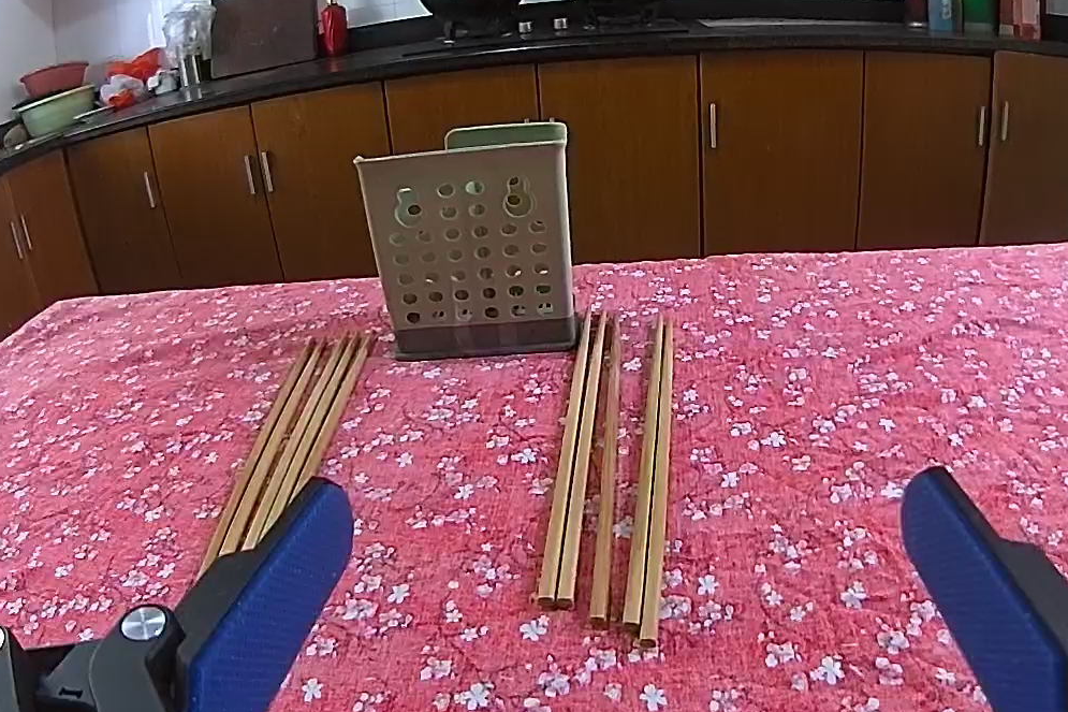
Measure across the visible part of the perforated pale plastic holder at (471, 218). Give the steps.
True size ~ 12.5 cm
Edge pixels: (373, 248), (568, 234)
Size in pixels = sqrt((568 - 373)**2 + (248 - 234)**2) = 196 px
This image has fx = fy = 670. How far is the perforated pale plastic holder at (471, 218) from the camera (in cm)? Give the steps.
Distance = focal length * true size / size in pixels = 670 * 12.5 / 196 = 42.7 cm
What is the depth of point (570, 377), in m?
0.40
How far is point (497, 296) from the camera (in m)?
0.42
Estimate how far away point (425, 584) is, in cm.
25.3
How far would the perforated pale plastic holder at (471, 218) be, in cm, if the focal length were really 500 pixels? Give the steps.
Distance = focal length * true size / size in pixels = 500 * 12.5 / 196 = 31.9 cm
